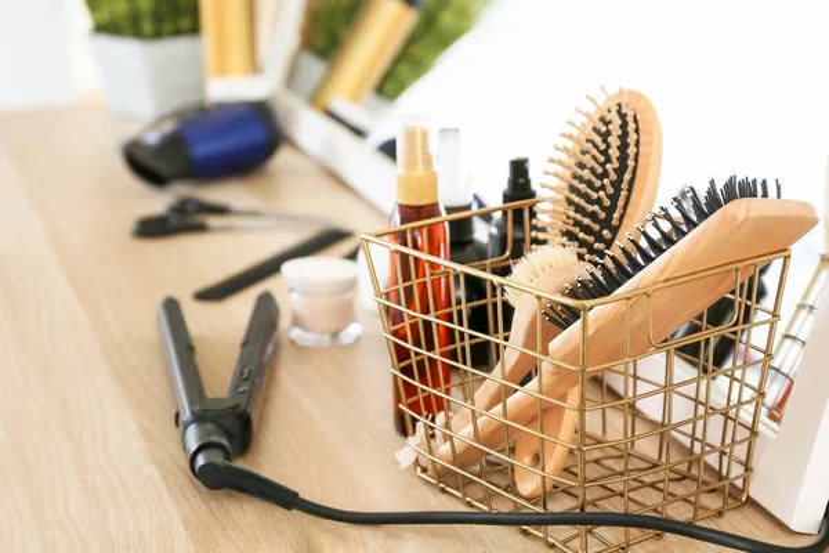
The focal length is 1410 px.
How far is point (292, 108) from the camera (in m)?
1.468
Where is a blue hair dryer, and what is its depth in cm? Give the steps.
Position in the image: (205, 143)
Edges: (126, 159), (279, 127)
Span in the image = sqrt((279 - 126)^2 + (159 - 127)^2) = 156 px
Real span ≈ 14.4 cm
Depth = focal length * real span / span in the image = 1410 * 14.4 / 156 = 130.2 cm
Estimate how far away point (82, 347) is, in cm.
95.1
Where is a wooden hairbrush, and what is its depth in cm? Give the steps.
Position in the image: (596, 212)
Edges: (524, 485), (626, 90)
Span in the image = sqrt((626 - 524)^2 + (485 - 90)^2) = 408 px
Real span ≈ 21.9 cm
Depth = focal length * real span / span in the image = 1410 * 21.9 / 408 = 75.7 cm
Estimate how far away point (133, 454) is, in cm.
81.5
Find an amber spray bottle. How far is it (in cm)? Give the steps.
Position in the image: (420, 281)
Edges: (406, 433), (417, 123)
Span in the image = sqrt((417 - 406)^2 + (433 - 123)^2) = 310 px
Real span ≈ 17.8 cm
Depth = focal length * real span / span in the image = 1410 * 17.8 / 310 = 81.0 cm
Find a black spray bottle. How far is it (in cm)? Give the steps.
Position in the image: (463, 245)
Edges: (446, 129), (480, 367)
Span in the image = sqrt((480 - 446)^2 + (367 - 129)^2) = 240 px
Real span ≈ 15.2 cm
Depth = focal length * real span / span in the image = 1410 * 15.2 / 240 = 89.3 cm
